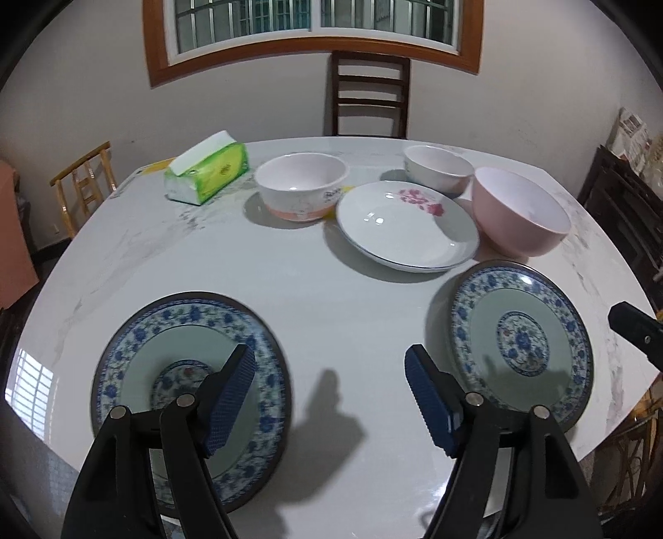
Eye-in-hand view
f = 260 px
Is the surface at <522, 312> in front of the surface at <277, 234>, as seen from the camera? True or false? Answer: True
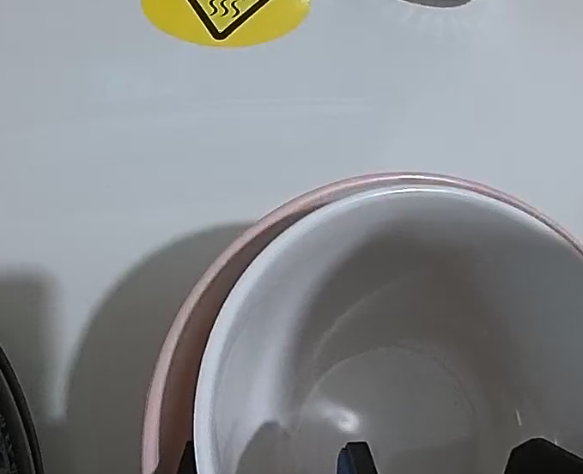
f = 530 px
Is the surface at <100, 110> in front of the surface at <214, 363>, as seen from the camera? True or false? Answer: False
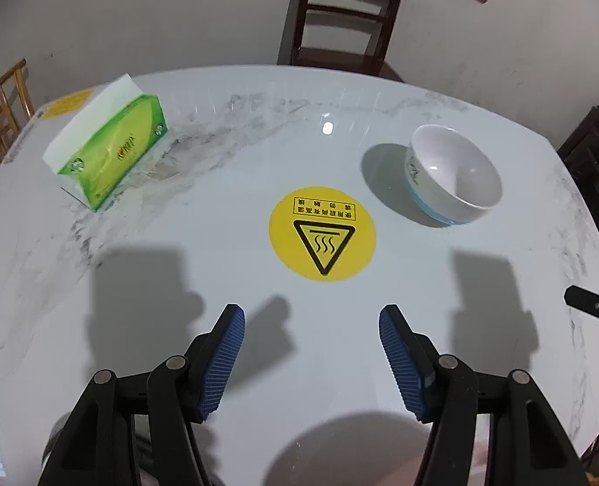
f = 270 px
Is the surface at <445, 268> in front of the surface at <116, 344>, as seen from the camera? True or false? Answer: False
